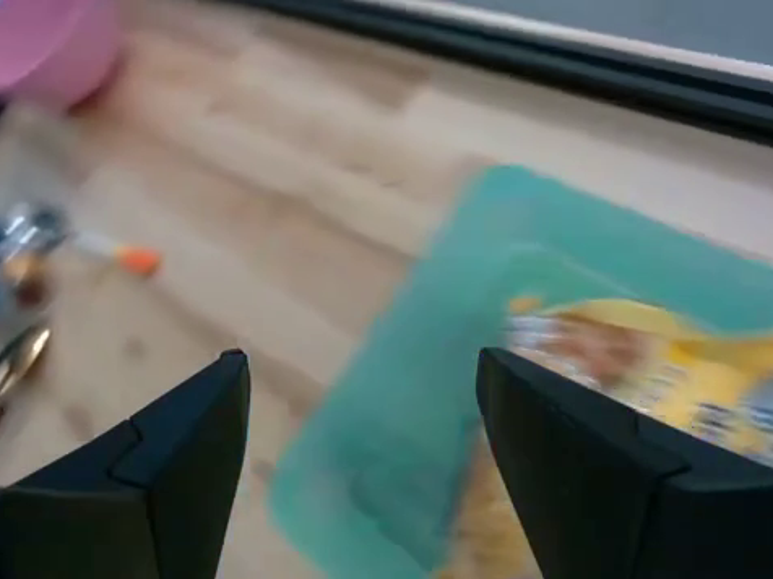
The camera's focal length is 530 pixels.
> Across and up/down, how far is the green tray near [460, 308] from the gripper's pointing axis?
right 6.2 centimeters; down 5.4 centimeters
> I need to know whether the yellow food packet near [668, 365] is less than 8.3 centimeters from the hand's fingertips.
no
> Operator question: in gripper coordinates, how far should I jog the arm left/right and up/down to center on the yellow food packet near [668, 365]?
right 11.1 centimeters; down 3.5 centimeters
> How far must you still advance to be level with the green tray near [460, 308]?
16.8 centimeters
